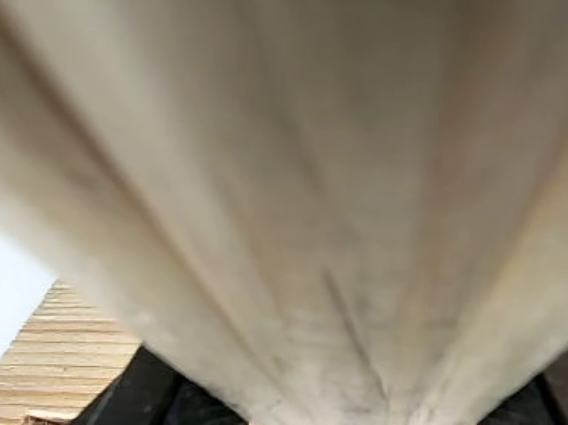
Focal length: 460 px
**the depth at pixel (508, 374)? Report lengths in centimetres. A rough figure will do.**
Looks like 6 centimeters.

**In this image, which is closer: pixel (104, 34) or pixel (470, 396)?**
Should be pixel (104, 34).

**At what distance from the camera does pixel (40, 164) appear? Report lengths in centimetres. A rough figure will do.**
5 centimeters from the camera.

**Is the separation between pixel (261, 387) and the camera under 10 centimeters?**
yep

